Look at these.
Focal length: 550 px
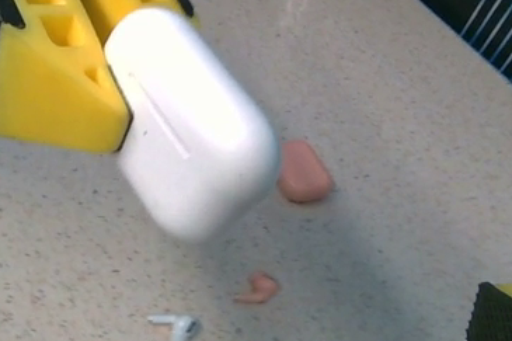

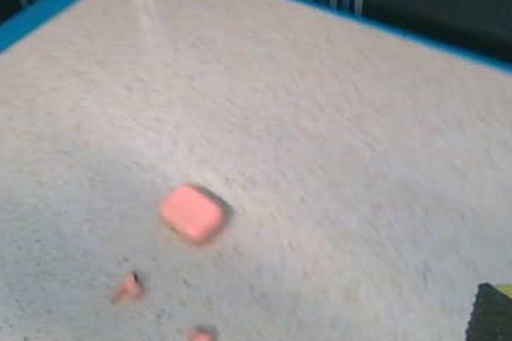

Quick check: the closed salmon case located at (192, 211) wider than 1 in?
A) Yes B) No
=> A) Yes
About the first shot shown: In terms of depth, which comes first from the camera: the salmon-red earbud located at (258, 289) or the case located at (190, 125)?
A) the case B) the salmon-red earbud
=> A) the case
